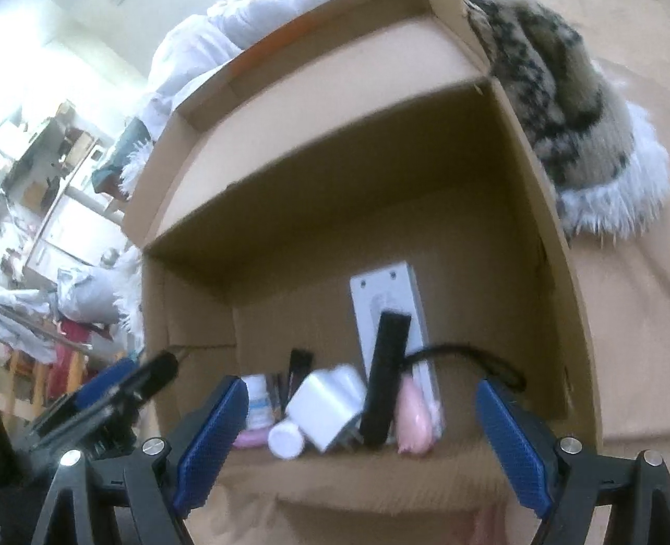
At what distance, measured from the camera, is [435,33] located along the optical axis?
165 mm

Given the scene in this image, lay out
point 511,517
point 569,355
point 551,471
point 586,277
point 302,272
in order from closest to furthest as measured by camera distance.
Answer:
point 551,471
point 569,355
point 511,517
point 586,277
point 302,272

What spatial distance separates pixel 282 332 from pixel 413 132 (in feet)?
0.646

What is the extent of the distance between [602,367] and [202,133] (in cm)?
43.4

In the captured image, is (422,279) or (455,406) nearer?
(455,406)

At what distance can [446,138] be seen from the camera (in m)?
0.160

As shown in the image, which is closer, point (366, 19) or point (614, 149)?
point (614, 149)

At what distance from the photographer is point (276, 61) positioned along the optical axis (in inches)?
10.37

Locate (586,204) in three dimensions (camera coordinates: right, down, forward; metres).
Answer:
(0.179, -0.054, 0.176)

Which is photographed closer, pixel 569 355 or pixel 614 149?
pixel 569 355

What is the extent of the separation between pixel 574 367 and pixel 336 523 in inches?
8.08

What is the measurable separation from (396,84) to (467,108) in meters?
0.039

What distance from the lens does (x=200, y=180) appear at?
22.8 centimetres

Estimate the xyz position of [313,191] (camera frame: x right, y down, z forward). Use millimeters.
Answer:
(-15, -53, 205)

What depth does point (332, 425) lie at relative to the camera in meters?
0.192

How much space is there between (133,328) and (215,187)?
0.340 meters

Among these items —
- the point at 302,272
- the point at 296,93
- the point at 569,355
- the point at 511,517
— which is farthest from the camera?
the point at 302,272

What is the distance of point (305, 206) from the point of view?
0.735 feet

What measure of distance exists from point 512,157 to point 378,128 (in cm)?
6.8

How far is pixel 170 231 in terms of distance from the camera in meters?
0.219

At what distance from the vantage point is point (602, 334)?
0.155m

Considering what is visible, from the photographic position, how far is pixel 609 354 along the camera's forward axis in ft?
0.482

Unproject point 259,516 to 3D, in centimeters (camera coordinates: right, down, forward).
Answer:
(-7.6, 22.1, 22.7)
